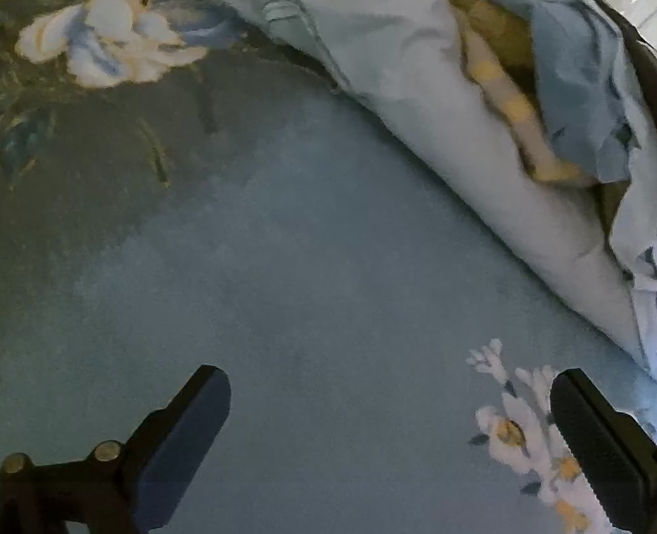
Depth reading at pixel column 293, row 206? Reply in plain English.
From the viewpoint of this photo, pixel column 293, row 206 is 215 mm away.
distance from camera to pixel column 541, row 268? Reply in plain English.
The distance between the camera and pixel column 541, row 268 comes out to 266 mm.
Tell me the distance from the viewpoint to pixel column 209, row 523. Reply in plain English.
The camera is separated from pixel column 209, row 523 by 127 mm.
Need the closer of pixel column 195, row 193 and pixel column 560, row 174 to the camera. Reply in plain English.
For pixel column 195, row 193 versus pixel column 560, row 174, closer to the camera is pixel column 195, row 193.
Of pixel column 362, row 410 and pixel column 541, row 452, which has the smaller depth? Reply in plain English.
Comparing pixel column 362, row 410 and pixel column 541, row 452, the smaller distance from the camera belongs to pixel column 362, row 410.
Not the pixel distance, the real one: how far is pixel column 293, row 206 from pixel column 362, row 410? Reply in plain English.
The actual distance between pixel column 293, row 206 and pixel column 362, row 410 is close to 114 mm.
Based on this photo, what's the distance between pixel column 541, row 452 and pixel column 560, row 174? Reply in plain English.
As the crow flies, pixel column 541, row 452 to pixel column 560, row 174 is 201 mm.
